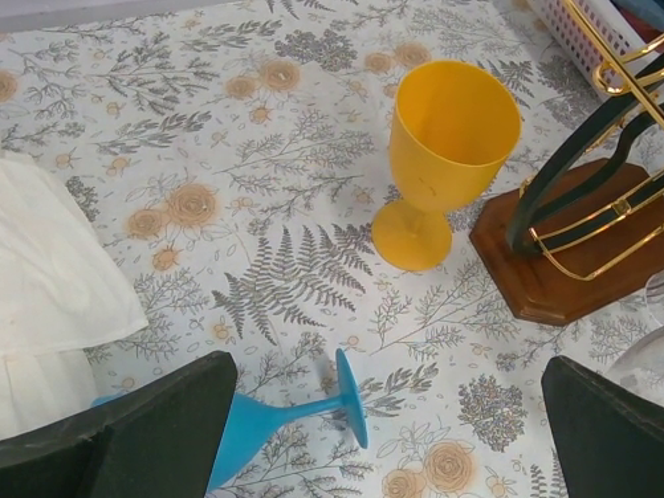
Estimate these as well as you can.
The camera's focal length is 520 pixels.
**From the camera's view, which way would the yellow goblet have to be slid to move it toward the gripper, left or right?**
left

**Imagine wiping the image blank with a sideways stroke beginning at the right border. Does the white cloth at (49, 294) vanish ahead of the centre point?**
no

